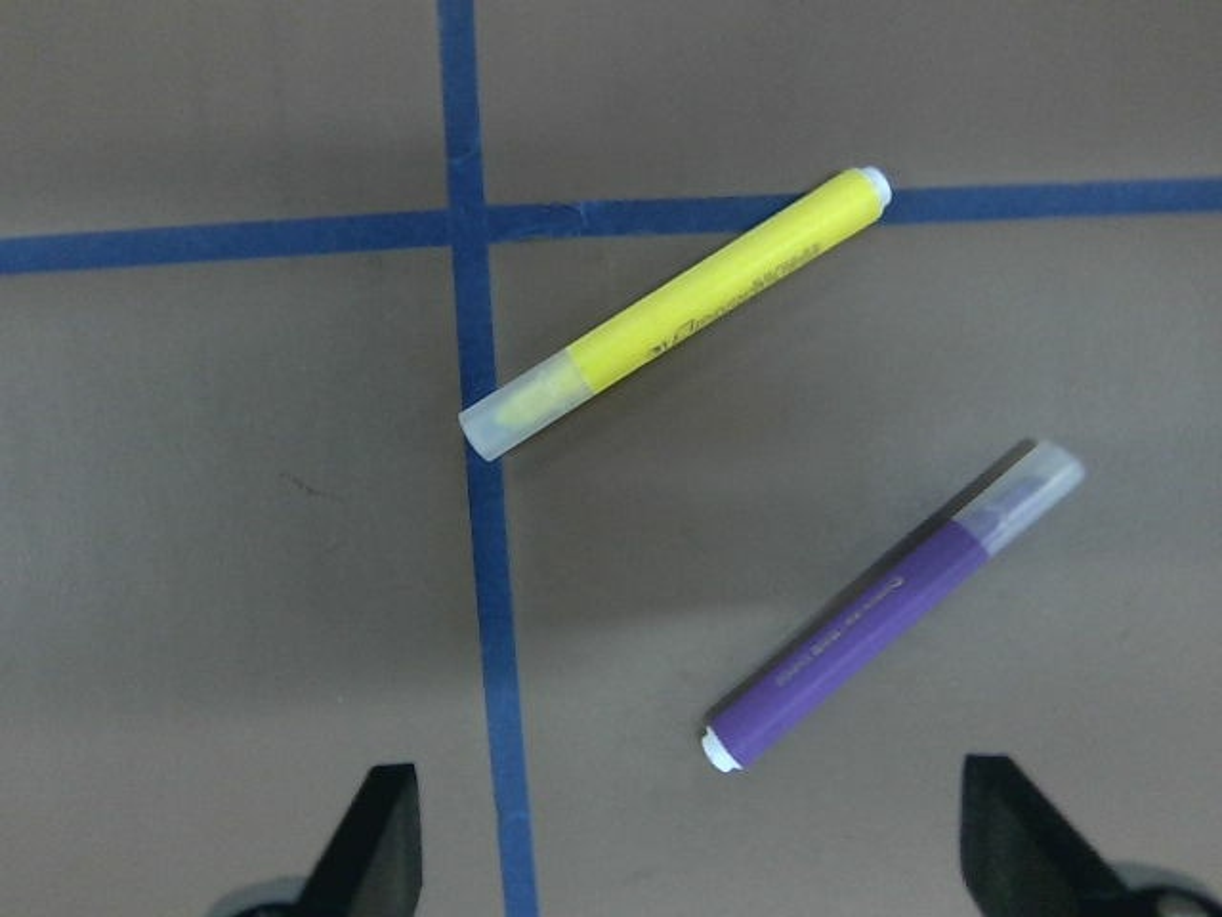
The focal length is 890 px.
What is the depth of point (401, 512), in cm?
25.1
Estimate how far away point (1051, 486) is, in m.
0.25
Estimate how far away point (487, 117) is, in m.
0.24
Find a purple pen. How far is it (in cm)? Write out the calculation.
Location: (1033, 486)
Endpoints: (709, 759), (1066, 453)
Size in the image = √((1066 - 709)² + (759 - 453)²) = 470 px
Actual size ≈ 13.2 cm
Distance = focal length · actual size / size in the image = 890 · 13.2 / 470 = 25.0 cm
